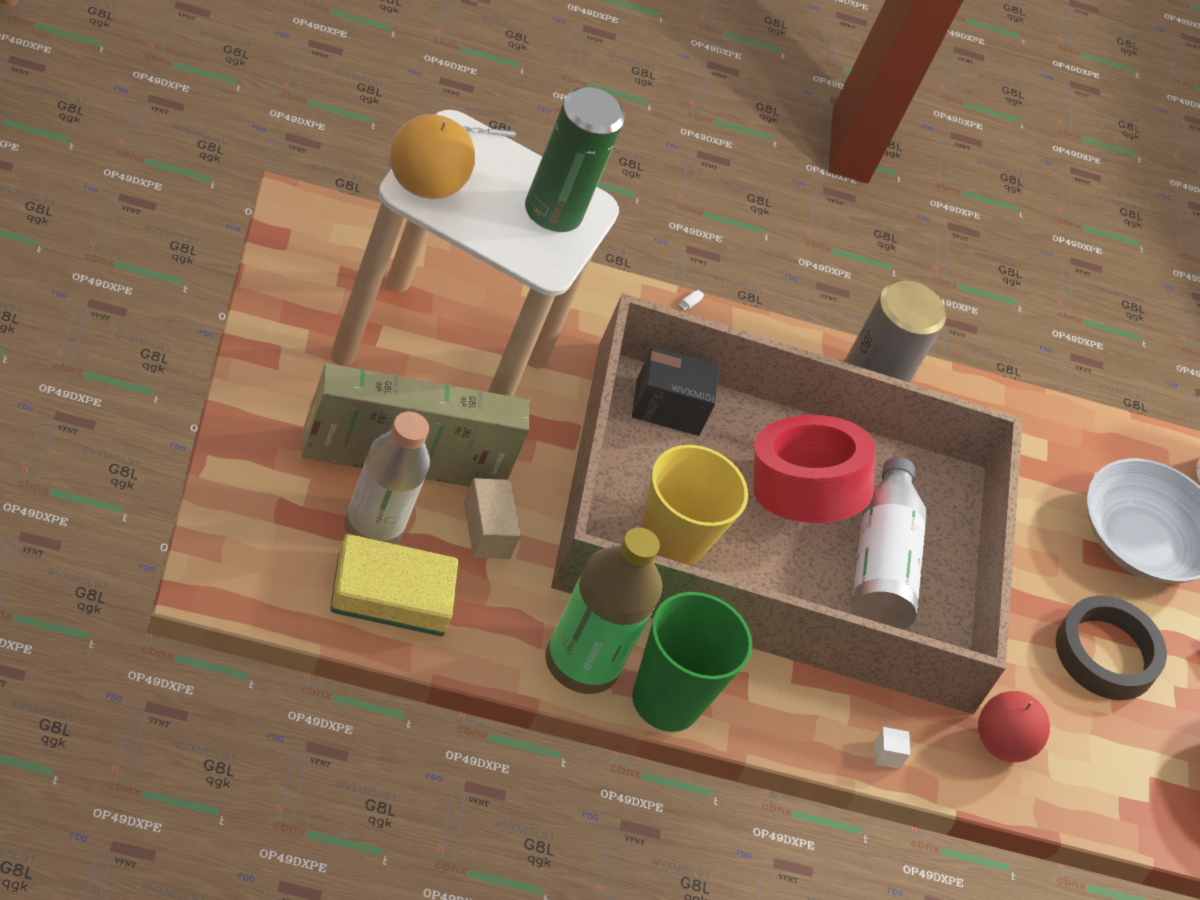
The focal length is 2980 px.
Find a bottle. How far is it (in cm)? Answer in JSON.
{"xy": [891, 549], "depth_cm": 269.4}
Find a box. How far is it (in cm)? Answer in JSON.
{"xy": [675, 391], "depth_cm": 274.7}
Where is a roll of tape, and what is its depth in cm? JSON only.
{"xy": [1095, 672], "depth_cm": 272.2}
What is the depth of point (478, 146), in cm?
262.8
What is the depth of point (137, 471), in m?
3.63
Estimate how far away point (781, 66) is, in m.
4.42
